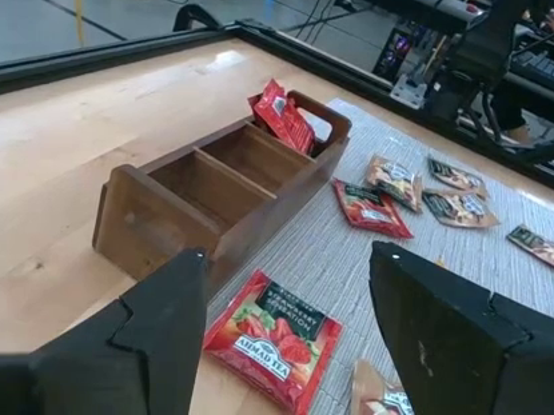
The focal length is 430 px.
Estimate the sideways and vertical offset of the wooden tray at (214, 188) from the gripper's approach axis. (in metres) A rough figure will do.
Shift 0.03 metres left and 0.05 metres down.

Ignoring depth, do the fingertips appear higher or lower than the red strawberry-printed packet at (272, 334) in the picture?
In the picture, the fingertips appear higher than the red strawberry-printed packet at (272, 334).

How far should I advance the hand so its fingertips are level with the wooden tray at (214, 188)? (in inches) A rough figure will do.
Approx. 7 inches.

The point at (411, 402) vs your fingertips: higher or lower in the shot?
The point at (411, 402) is lower in the shot.

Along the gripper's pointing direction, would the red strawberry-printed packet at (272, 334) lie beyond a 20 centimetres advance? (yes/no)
No

